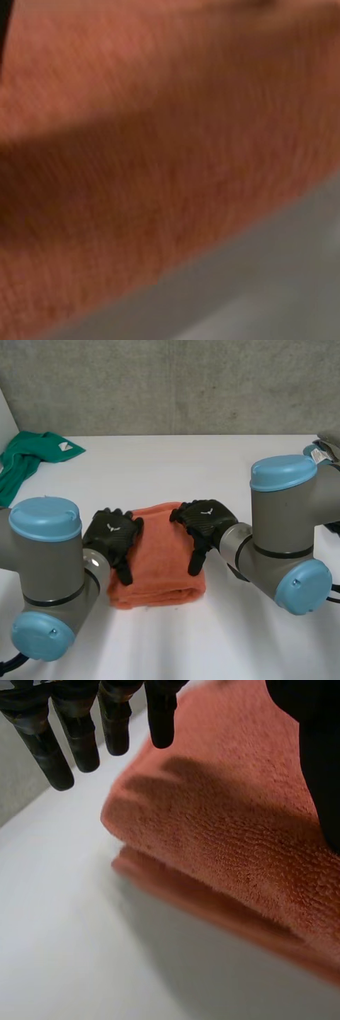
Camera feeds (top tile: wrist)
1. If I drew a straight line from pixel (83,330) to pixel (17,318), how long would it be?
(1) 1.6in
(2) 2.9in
(1)
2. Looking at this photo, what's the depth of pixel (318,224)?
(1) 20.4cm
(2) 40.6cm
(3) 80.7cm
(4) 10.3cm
(1)
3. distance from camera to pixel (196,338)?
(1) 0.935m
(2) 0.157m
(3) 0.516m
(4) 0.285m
(2)
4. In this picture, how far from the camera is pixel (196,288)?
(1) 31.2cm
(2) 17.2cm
(2)
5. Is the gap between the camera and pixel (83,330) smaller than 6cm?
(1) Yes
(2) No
(2)
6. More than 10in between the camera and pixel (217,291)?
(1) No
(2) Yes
(1)
